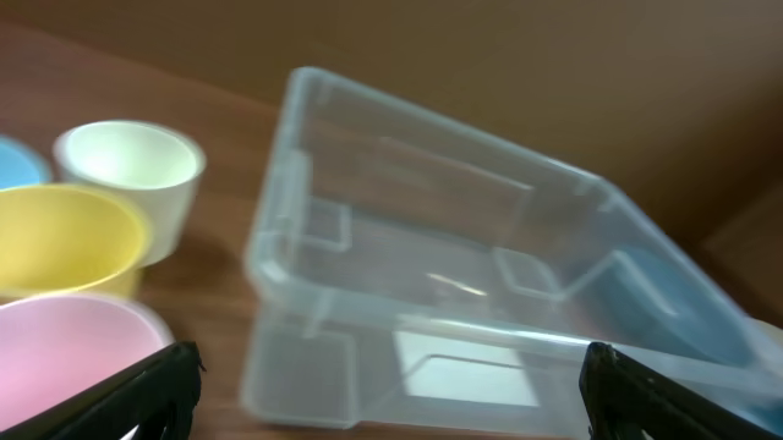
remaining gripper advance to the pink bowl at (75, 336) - 6.1 cm
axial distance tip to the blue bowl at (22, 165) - 17.6 cm
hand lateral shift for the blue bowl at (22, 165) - Left 24.2 cm
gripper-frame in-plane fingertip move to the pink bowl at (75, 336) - Left 13.8 cm / down 4.9 cm
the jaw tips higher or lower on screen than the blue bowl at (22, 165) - Lower
